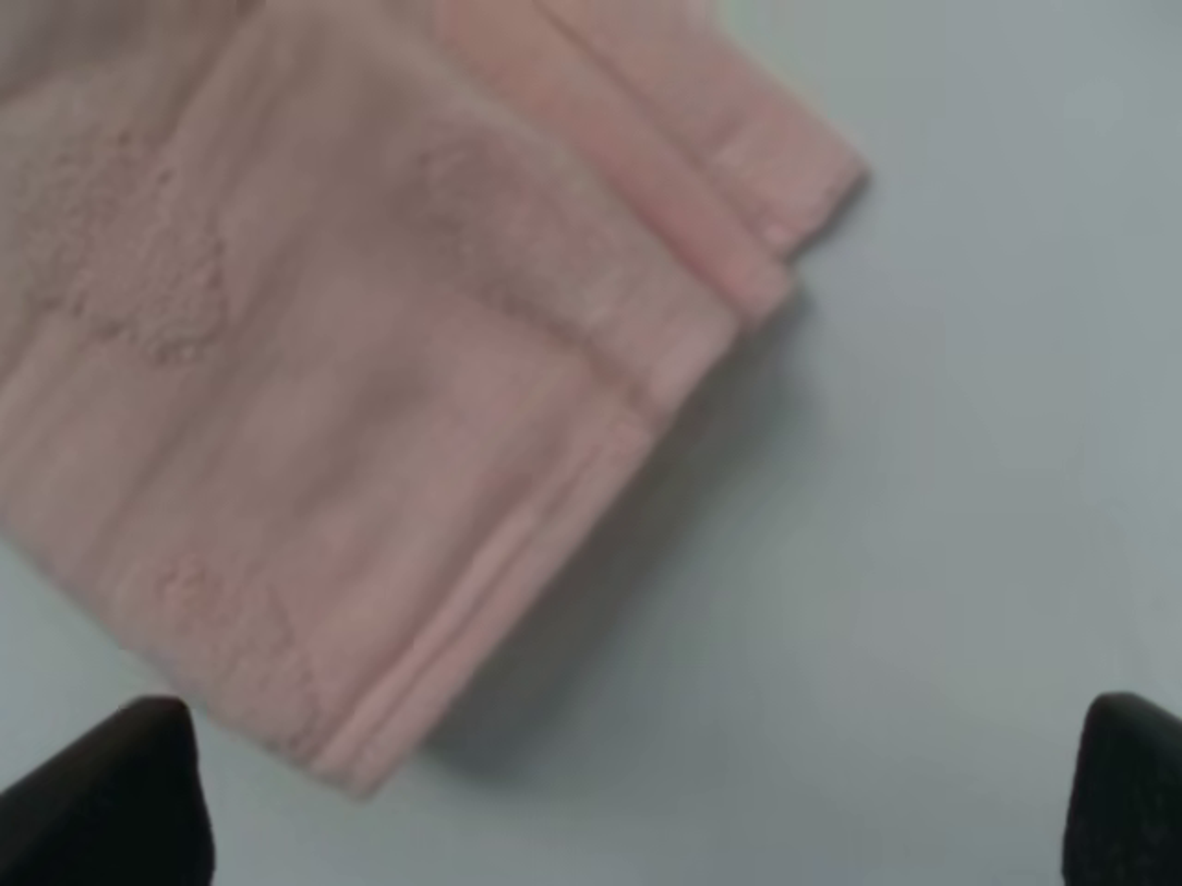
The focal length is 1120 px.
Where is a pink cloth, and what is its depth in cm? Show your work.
Pixel: (346, 349)
Opposite edges: (133, 649), (437, 48)
Apparent size = sqrt((437 - 133)^2 + (649 - 48)^2) = 674 px
Real size: about 10.9 cm
Depth = focal length * real size / apparent size = 1120 * 10.9 / 674 = 18.1 cm
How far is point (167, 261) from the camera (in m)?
0.177
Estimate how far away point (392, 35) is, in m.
0.165
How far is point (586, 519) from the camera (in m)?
0.174
